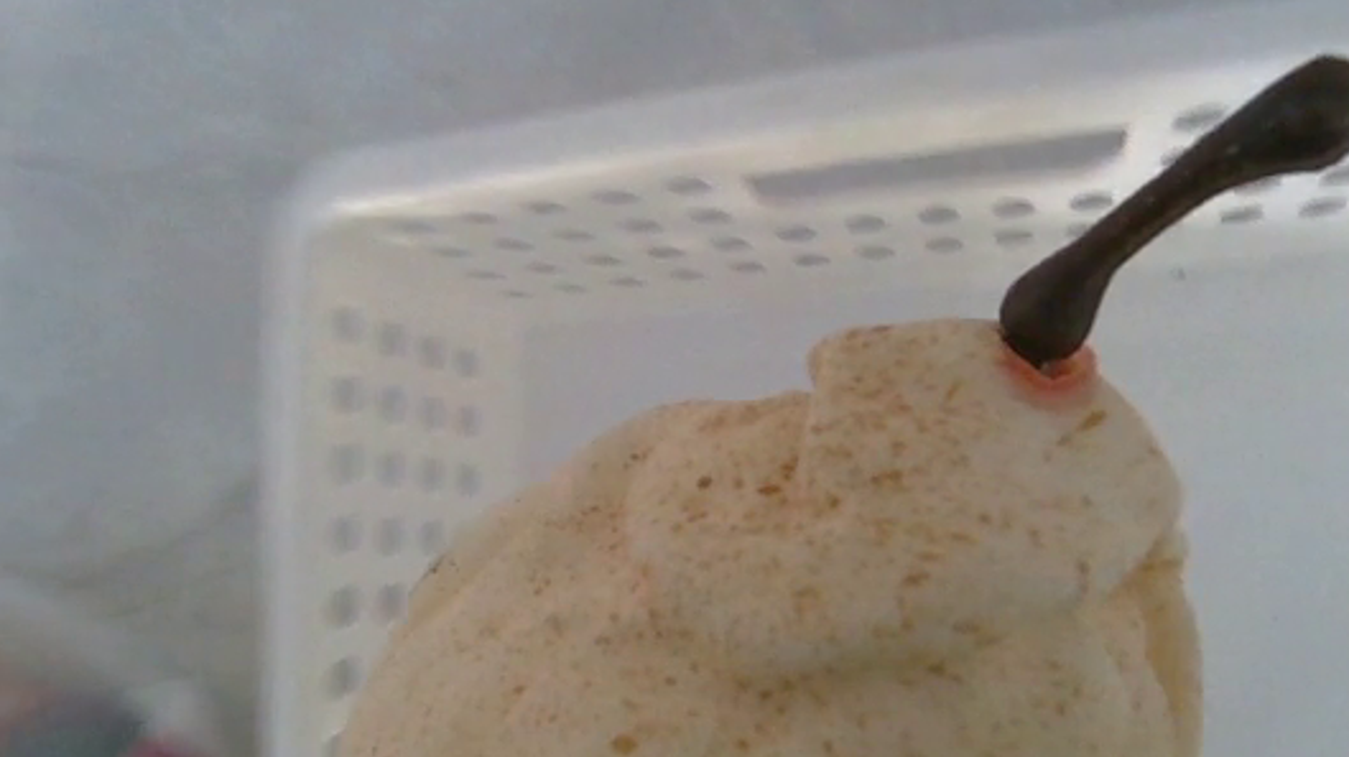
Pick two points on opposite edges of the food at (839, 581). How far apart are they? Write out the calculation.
Real span ≈ 5.3 cm
Opposite edges: (504, 507), (1196, 661)
Span in pixels = √((1196 − 504)² + (661 − 507)²) = 709 px
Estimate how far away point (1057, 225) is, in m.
0.21
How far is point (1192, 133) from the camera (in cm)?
17.3
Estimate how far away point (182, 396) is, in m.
0.31
